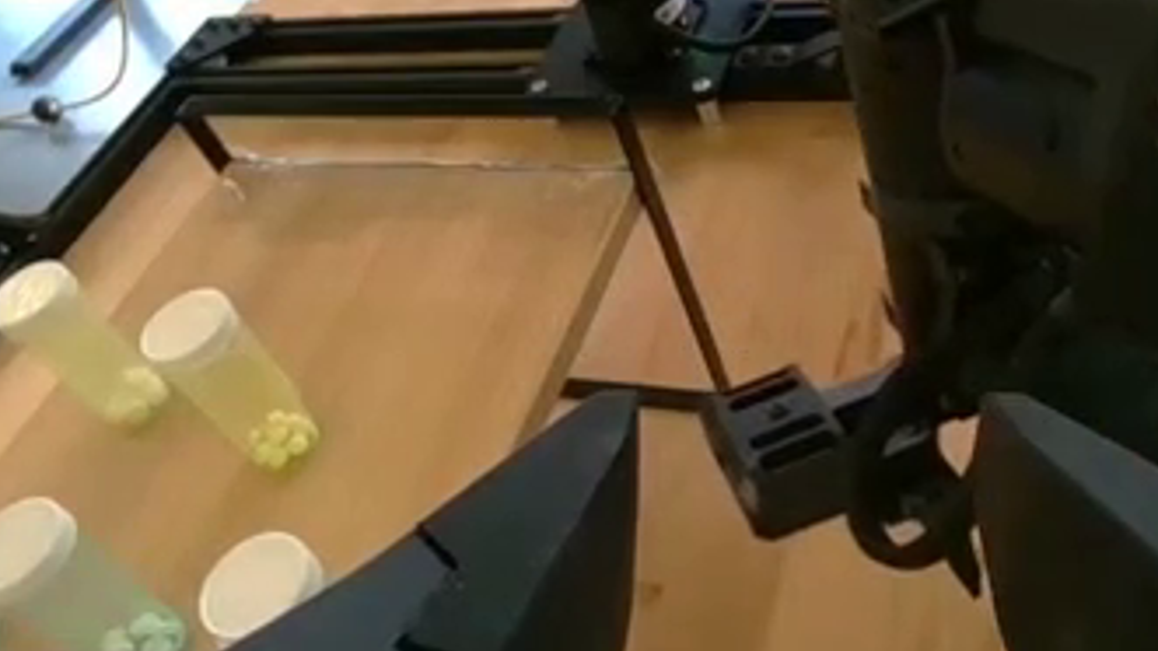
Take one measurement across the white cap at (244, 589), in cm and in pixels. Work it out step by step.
Actual span ~ 2.7 cm
Edges: (200, 618), (306, 550)
Span in the image = sqrt((306 - 200)**2 + (618 - 550)**2) = 126 px
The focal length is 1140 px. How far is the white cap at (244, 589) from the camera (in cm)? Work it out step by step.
Depth = focal length * actual span / span in the image = 1140 * 2.7 / 126 = 24.4 cm
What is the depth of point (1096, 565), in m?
0.08
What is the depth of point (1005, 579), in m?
0.10
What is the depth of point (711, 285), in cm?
57.1
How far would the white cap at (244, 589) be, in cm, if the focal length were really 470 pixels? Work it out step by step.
Depth = focal length * actual span / span in the image = 470 * 2.7 / 126 = 10.1 cm
